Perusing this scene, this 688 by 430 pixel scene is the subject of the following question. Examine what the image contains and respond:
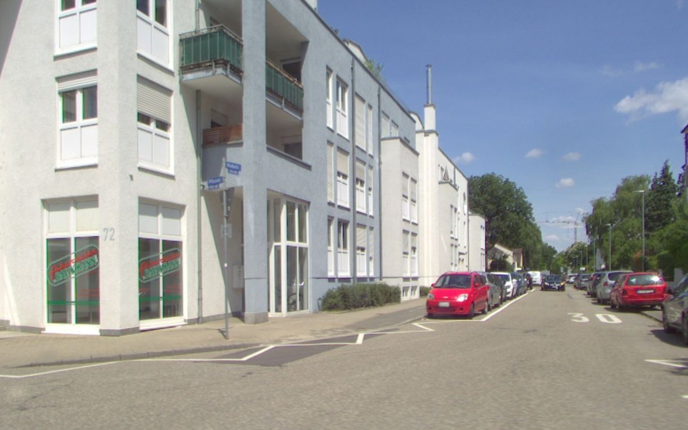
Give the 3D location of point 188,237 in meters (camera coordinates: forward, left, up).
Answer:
(15.58, 4.44, -0.62)

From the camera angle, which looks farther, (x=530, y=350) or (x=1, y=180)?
(x=1, y=180)

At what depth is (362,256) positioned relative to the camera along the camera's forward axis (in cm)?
2469

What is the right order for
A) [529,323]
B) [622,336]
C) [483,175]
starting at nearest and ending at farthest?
1. [622,336]
2. [529,323]
3. [483,175]

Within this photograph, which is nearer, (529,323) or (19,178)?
(19,178)

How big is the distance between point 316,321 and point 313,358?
6.64m

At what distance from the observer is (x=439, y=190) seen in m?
40.1

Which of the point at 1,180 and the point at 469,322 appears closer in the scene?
the point at 1,180

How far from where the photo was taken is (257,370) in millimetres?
8540

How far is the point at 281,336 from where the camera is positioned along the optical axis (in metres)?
13.2

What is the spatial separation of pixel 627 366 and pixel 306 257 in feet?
39.4

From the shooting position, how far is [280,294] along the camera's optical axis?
20.1 metres

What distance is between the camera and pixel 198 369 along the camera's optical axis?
28.7 feet

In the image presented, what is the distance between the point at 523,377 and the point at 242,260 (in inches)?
468

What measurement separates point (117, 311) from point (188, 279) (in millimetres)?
2776

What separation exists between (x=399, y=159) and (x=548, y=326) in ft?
43.8

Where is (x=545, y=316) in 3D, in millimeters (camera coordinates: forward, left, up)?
(19306, -7040, -3421)

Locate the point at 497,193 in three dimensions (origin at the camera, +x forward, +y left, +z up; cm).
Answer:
(6746, -1846, 242)

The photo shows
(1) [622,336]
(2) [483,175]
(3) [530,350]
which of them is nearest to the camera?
(3) [530,350]

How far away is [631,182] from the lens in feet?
244

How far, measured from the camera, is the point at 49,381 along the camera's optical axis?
788cm

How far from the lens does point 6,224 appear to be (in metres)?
14.6

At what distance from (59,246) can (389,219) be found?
15.2 m
